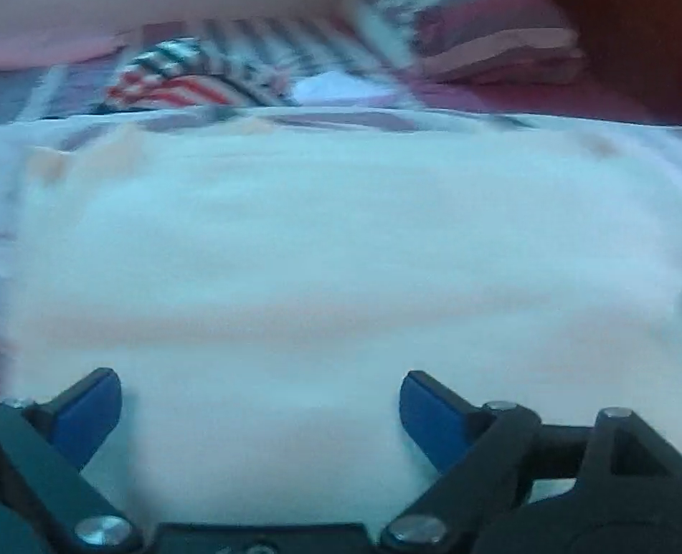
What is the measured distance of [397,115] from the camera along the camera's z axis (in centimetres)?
38.8

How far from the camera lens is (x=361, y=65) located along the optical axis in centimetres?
129.5

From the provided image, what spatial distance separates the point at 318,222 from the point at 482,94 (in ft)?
3.595

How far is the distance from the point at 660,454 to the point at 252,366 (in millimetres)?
140

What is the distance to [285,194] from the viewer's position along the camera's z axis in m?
0.277

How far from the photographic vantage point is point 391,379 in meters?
0.193

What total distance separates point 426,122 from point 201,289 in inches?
9.40

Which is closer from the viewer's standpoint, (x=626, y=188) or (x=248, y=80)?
(x=626, y=188)

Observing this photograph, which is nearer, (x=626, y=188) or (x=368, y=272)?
(x=368, y=272)

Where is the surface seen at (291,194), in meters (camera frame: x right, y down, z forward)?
(-0.026, -0.043, 0.278)

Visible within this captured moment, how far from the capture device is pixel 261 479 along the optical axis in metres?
0.155

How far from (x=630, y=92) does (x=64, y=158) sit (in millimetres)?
1506

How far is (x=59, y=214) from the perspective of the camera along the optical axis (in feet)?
0.794

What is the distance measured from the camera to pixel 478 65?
1.231m

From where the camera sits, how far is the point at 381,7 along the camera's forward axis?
1.406 m

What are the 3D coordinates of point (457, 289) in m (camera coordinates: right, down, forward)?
(0.052, 0.006, 0.235)

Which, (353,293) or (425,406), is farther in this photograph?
(353,293)

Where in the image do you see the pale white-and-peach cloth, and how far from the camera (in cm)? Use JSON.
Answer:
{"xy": [313, 260], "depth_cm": 23.9}
